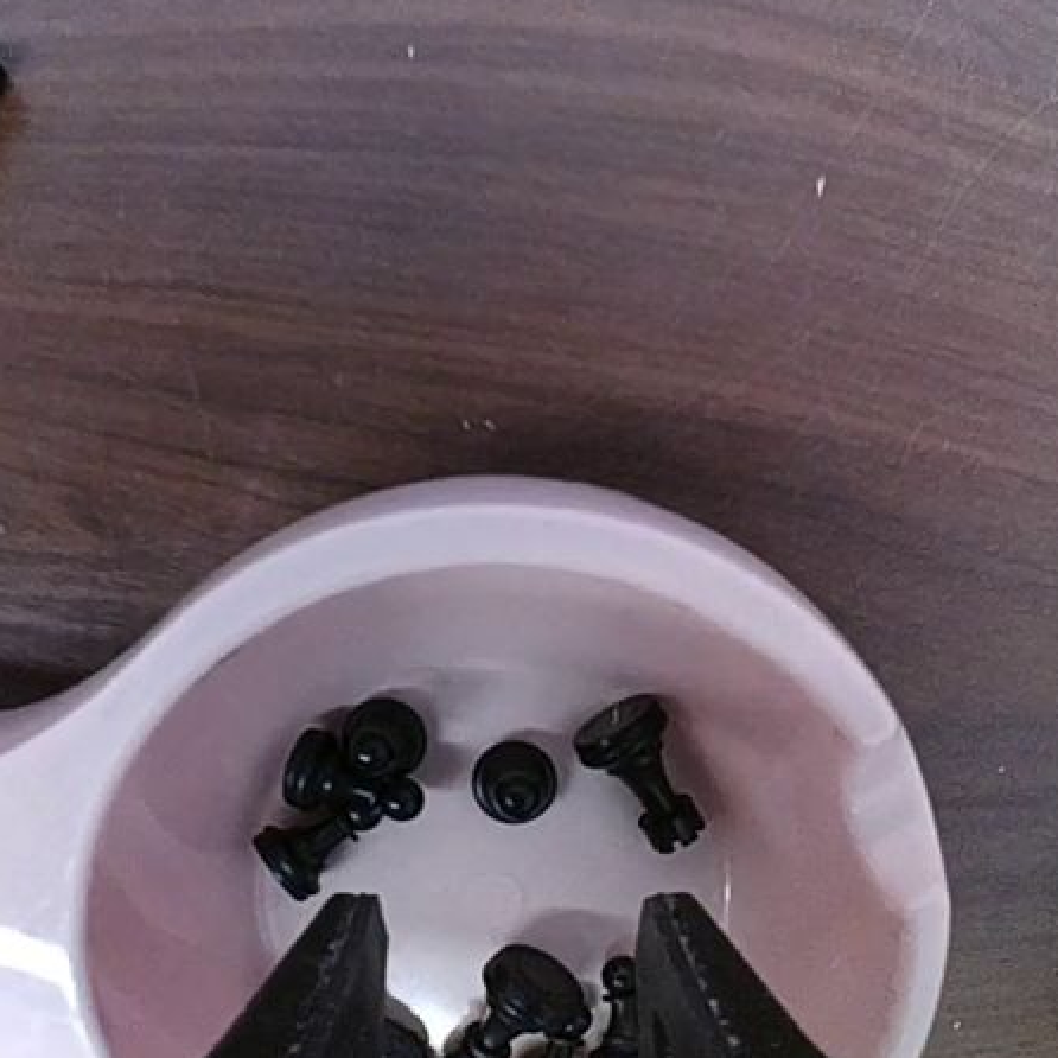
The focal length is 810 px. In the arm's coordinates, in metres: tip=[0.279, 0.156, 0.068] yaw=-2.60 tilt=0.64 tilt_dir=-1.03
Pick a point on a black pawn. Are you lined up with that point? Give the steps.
Black pawn: pixel (620, 738)
Spot straight below the gripper: (511, 858)
Gap right in the image: about 0.020 m
Gap up in the image: about 0.023 m
Image right, in the arm's axes = (cos(yaw), sin(yaw)) = (cos(-2.60), sin(-2.60)) = (-0.857, -0.516)
Image up, in the arm's axes = (-sin(yaw), cos(yaw)) = (0.516, -0.857)
Move = gap right * image right + gap up * image up = 0.020 * (-0.857, -0.516) + 0.023 * (0.516, -0.857) = (-0.005, -0.030) m
Target = tip + move = (0.279, 0.156) + (-0.005, -0.030) = (0.274, 0.126) m
Length of the move = sqrt((-0.005)^2 + (-0.030)^2) = 0.030 m
Lined up (within 0.02 m)? 0.030 >= 0.02, so no
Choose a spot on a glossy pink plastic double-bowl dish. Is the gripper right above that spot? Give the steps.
Glossy pink plastic double-bowl dish: pixel (24, 893)
Spot straight below the gripper: (511, 858)
Gap right in the image: about -0.071 m
Gap up in the image: about 0.000 m
Image right, in the arm's axes = (cos(yaw), sin(yaw)) = (cos(-2.60), sin(-2.60)) = (-0.857, -0.516)
Image up, in the arm's axes = (-sin(yaw), cos(yaw)) = (0.516, -0.857)
Move = gap right * image right + gap up * image up = -0.071 * (-0.857, -0.516) + 0.000 * (0.516, -0.857) = (0.061, 0.037) m
Target = tip + move = (0.279, 0.156) + (0.061, 0.037) = (0.340, 0.193) m
Length of the move = sqrt(0.061^2 + 0.037^2) = 0.071 m
Lined up (within 0.02 m)? 0.071 >= 0.02, so no
